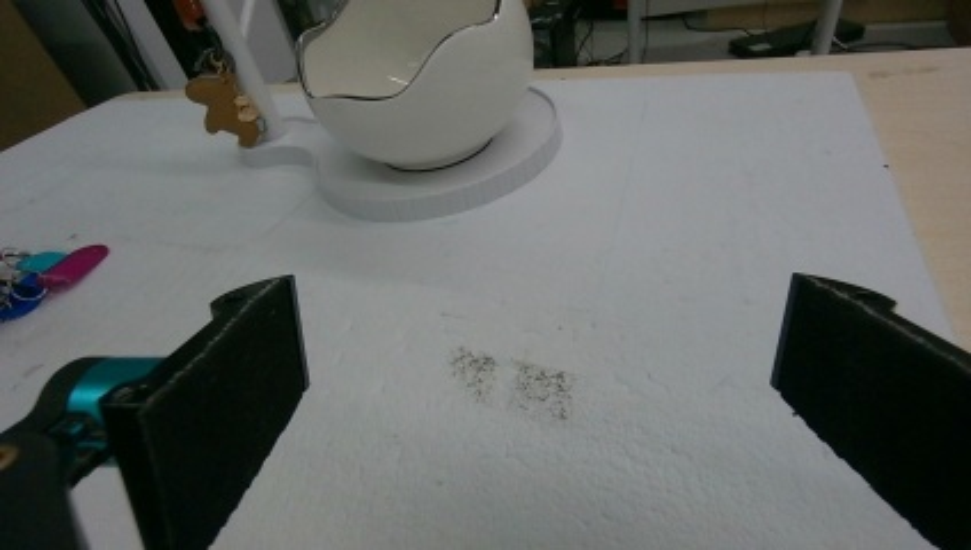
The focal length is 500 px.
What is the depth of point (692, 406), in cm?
16.7
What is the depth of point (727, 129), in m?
0.300
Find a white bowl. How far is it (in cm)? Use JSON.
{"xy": [433, 81], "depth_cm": 23.9}
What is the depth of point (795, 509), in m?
0.138
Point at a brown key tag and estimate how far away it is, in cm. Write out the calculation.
Location: (211, 88)
Endpoints: (205, 119), (243, 94)
Span in the image = sqrt((243 - 205)^2 + (119 - 94)^2) = 45 px
True span ≈ 3.4 cm
Depth = focal length * true span / span in the image = 500 * 3.4 / 45 = 37.8 cm
